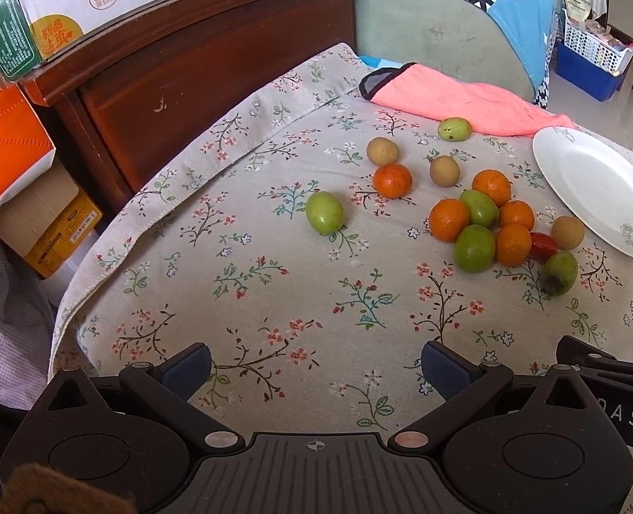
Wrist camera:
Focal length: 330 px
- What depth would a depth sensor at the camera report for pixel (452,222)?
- Around 0.215 meters.
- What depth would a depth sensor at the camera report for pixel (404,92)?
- Around 0.333 meters.
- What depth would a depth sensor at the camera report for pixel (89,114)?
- Around 0.215 meters.
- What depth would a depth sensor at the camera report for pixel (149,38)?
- Around 0.205 meters.
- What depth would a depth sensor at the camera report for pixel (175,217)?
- Around 0.284 meters.
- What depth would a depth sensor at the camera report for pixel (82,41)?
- Around 0.184 meters.
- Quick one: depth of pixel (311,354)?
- Around 0.193 meters.
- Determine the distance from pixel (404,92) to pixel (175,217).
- Around 0.282 meters.
